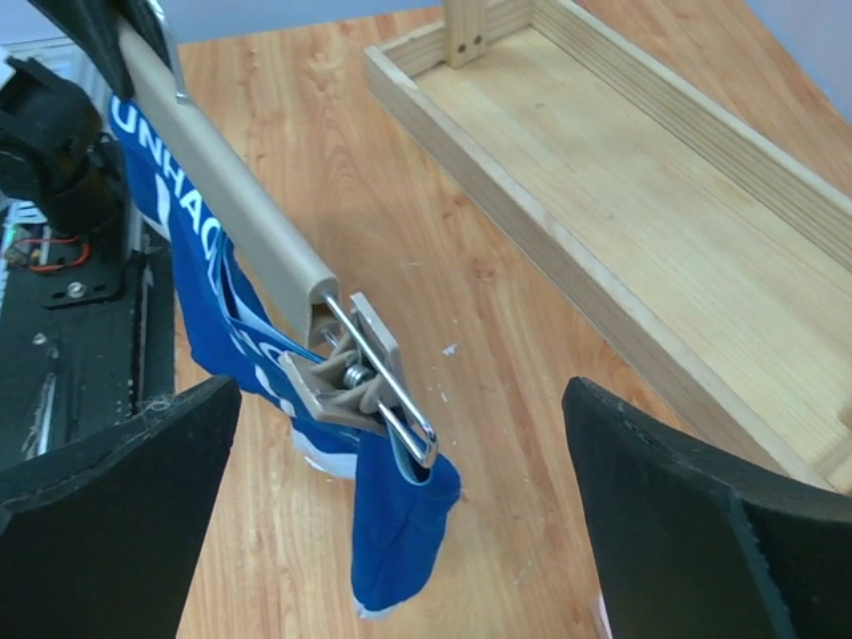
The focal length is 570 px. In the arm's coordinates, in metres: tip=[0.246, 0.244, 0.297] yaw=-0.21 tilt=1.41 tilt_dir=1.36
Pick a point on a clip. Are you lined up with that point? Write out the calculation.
Clip: pixel (364, 381)
Spot straight below the gripper: (400, 391)
Error right in the picture ≈ -0.010 m
Error up in the picture ≈ 0.003 m
Picture right, in the arm's axes = (cos(yaw), sin(yaw)) = (cos(-0.21), sin(-0.21)) = (0.978, -0.208)
Picture up, in the arm's axes = (-sin(yaw), cos(yaw)) = (0.208, 0.978)
Move = error right × picture right + error up × picture up = -0.010 × (0.978, -0.208) + 0.003 × (0.208, 0.978) = (-0.009, 0.005) m
Target = tip + move = (0.246, 0.244) + (-0.009, 0.005) = (0.237, 0.249) m
Length of the move = √((-0.009)² + 0.005²) = 0.010 m
Lined up (within 0.02 m)? 0.010 < 0.02, so yes
